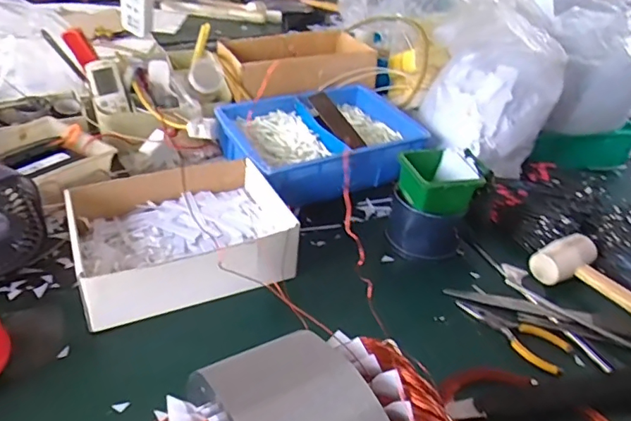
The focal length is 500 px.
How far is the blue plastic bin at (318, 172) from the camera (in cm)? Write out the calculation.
Edge pixels: (226, 158), (422, 125)
True size ≈ 32.8 cm
Size in pixels = √((422 - 226)² + (158 - 125)²) = 199 px
Distance from the camera = focal length × true size / size in pixels = 500 × 32.8 / 199 = 82.4 cm
